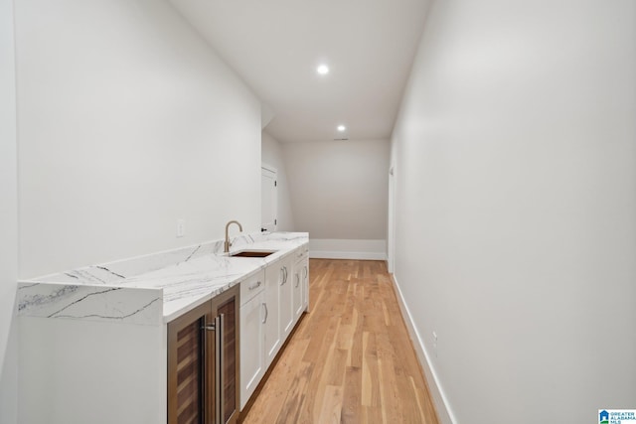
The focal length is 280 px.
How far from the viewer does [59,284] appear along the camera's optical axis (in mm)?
1135

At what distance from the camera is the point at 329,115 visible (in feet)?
14.6

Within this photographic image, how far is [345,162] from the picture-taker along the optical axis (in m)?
6.28

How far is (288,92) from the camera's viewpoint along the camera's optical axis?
352 centimetres

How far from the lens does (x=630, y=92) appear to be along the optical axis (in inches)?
19.9

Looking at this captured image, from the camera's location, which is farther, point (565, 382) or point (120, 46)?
point (120, 46)

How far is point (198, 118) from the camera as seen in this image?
2.32 m

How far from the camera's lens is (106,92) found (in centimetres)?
153

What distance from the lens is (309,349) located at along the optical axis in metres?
2.51

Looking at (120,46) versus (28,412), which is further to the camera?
(120,46)

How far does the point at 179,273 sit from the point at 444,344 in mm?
1648

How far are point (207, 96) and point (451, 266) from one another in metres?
2.34

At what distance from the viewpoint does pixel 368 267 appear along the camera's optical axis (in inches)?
235

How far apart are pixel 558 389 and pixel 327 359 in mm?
1891

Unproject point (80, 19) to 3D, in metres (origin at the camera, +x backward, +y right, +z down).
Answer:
(-1.40, -1.19, -0.97)

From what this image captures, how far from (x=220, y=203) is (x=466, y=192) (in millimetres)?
2114

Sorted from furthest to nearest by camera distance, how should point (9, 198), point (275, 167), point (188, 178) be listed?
point (275, 167), point (188, 178), point (9, 198)

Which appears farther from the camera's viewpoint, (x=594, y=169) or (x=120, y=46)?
(x=120, y=46)

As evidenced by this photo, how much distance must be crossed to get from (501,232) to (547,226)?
246 millimetres

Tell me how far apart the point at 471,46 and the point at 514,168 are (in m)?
0.71

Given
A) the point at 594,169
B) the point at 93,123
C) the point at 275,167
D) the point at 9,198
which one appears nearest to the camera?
the point at 594,169

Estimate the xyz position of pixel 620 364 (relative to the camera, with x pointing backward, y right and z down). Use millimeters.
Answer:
(-528, 572, 289)

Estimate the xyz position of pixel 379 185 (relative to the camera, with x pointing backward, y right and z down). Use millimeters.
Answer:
(-6320, 1381, -606)
